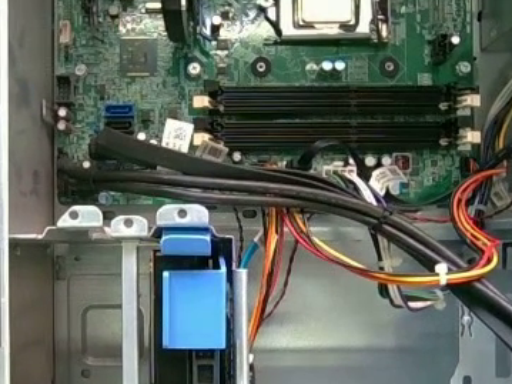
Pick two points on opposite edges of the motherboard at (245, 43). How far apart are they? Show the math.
Actual span ≈ 24.3 cm
Edges: (58, 39), (473, 50)
Apparent span = √((473 − 58)² + (50 − 39)²) = 415 px
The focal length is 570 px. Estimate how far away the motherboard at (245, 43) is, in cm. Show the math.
Depth = focal length × actual span / apparent span = 570 × 24.3 / 415 = 33.4 cm
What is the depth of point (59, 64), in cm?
32.8
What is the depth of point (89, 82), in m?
0.328
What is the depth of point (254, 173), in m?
0.262
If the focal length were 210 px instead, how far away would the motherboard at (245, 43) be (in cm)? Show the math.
Depth = focal length × actual span / apparent span = 210 × 24.3 / 415 = 12.3 cm
